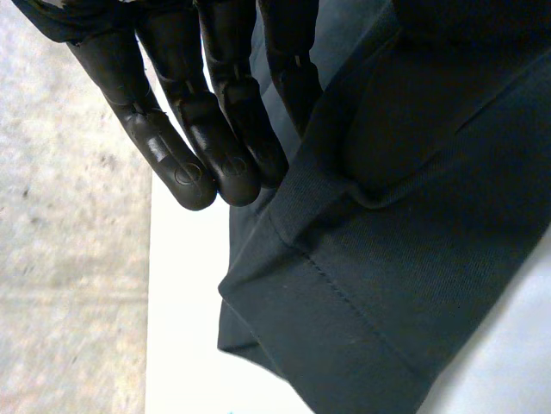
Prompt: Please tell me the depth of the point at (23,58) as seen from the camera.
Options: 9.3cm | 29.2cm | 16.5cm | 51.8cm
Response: 51.8cm

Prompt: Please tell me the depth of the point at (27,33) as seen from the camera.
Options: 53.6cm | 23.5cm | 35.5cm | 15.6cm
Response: 53.6cm

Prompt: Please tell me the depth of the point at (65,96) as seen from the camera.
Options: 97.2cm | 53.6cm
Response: 53.6cm

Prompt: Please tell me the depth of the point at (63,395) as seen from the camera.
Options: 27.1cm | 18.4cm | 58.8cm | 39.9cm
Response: 39.9cm

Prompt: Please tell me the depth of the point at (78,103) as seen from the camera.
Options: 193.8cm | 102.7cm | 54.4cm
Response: 54.4cm

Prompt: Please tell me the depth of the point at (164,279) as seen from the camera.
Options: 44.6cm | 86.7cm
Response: 44.6cm

